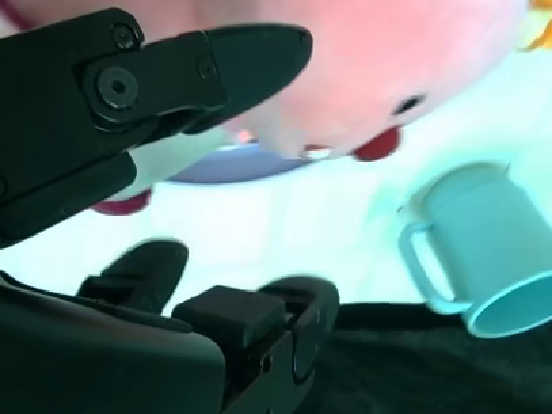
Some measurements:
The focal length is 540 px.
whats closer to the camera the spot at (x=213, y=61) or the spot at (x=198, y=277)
Should be the spot at (x=213, y=61).
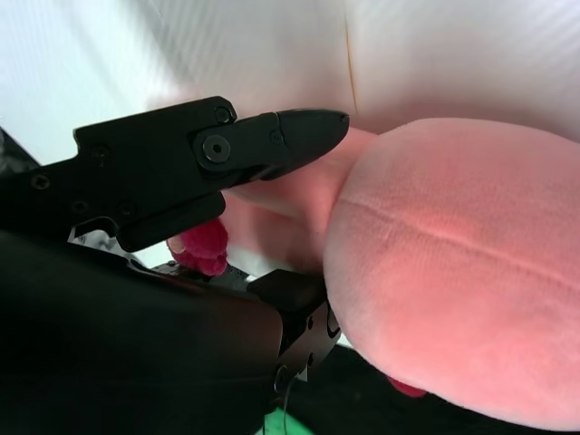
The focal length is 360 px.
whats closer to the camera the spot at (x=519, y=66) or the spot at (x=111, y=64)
Should be the spot at (x=519, y=66).
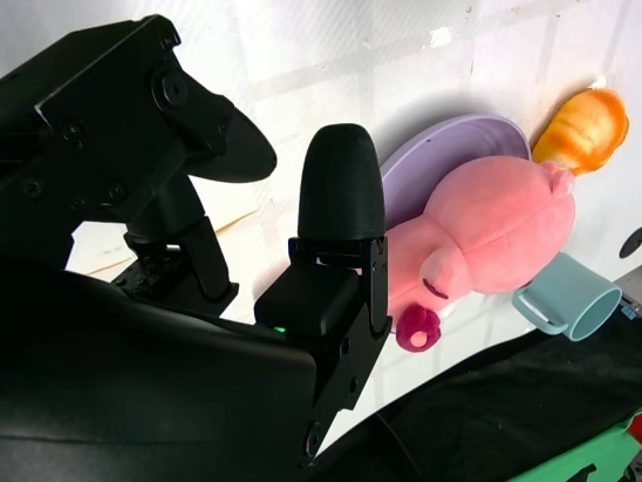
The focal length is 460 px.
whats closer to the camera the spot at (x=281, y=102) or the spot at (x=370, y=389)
Should be the spot at (x=281, y=102).
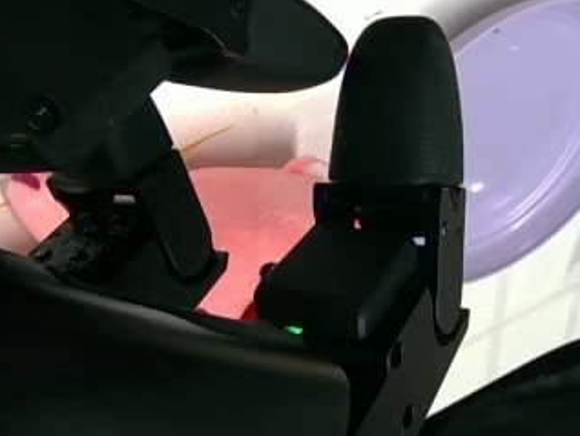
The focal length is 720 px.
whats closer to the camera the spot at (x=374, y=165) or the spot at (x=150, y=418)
Should be the spot at (x=150, y=418).
